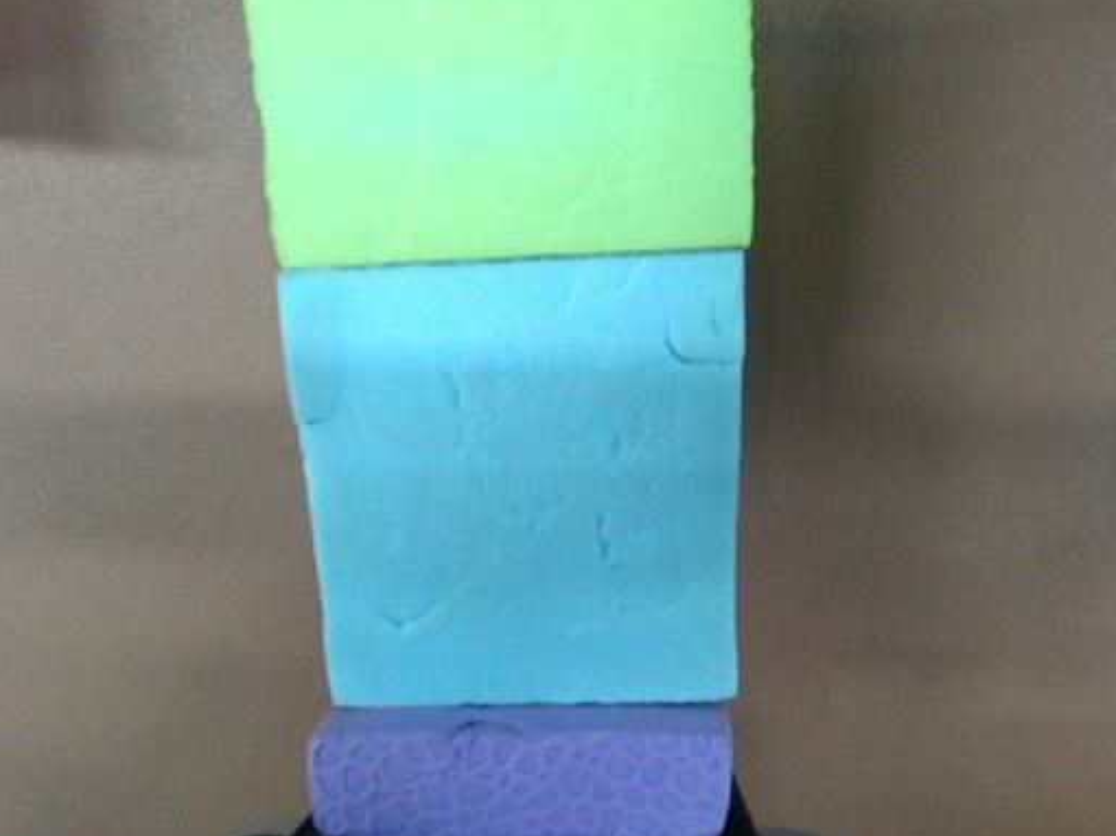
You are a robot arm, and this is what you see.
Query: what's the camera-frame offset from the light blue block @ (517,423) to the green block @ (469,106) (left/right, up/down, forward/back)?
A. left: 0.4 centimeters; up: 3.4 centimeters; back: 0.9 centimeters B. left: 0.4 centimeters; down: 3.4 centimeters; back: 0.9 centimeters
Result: A
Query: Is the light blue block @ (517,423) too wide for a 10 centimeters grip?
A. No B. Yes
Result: A
